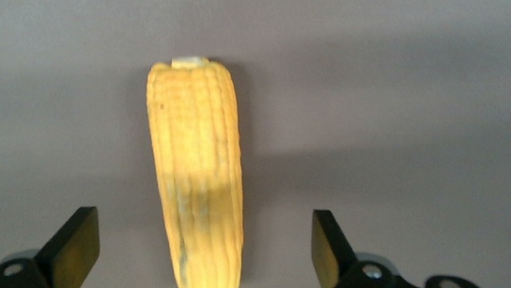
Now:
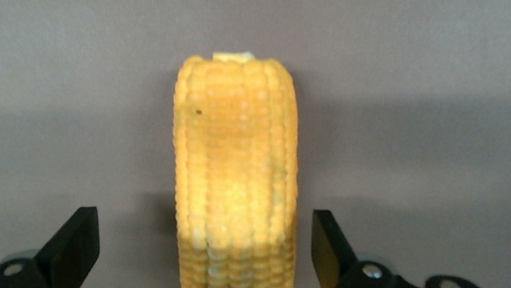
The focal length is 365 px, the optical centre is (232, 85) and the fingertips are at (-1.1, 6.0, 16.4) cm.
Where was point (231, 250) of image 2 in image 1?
[192, 196]
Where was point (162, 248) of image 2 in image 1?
[149, 202]
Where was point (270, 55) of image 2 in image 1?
[218, 51]
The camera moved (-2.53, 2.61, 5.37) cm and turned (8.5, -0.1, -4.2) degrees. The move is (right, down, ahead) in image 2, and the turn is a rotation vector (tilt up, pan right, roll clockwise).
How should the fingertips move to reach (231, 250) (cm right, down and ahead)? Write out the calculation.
Match in image 1: (192, 196)
Lens distortion: small
Corrected for the turn = (192, 196) rotated by (-8.5, 0.1, 4.2) degrees = (180, 255)
Shift in x = 180 - 231 = -51 px
Pixels from centre = 180 - 232 = -52 px
Depth = (focal length * move right - pixels from centre * move ahead) / shift = (365 * (-2.53) - (-52) * 5.37) / (-51) = (-923.45 - (-279.24)) / (-51) = -644.21 / (-51) = 12.6 cm
Right of the camera = (x - centre x) * depth / focal length = (231 - 232) * 12.6 / 365 = 0.0 cm
Down from the camera = (y - centre y) * depth / focal length = (250 - 85) * 12.6 / 365 = 5.7 cm
From the fingertips = (right, down, depth) - fingertips = (0.0, 5.7, 12.6) - (-1.1, 6.0, 16.4) = (1.1, -0.3, -3.8) cm
Is that point where the fingertips would close? maybe
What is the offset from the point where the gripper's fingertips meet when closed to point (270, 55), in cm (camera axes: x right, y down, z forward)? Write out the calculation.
Match in image 1: (218, 51)
Lens distortion: small
Corrected for the turn = (218, 51) rotated by (-8.5, 0.1, 4.2) degrees = (219, 104)
Shift in x = 219 - 270 = -51 px
Pixels from centre = 219 - 232 = -13 px
Depth = (focal length * move right - pixels from centre * move ahead) / shift = (365 * (-2.53) - (-13) * 5.37) / (-51) = (-923.45 - (-69.81)) / (-51) = -853.64 / (-51) = 16.7 cm
Right of the camera = (x - centre x) * depth / focal length = (270 - 232) * 16.7 / 365 = 1.7 cm
Down from the camera = (y - centre y) * depth / focal length = (55 - 85) * 16.7 / 365 = -1.4 cm
From the fingertips = (right, down, depth) - fingertips = (1.7, -1.4, 16.7) - (-1.1, 6.0, 16.4) = (2.8, -7.4, 0.3) cm
Is that point where the fingertips would close? no
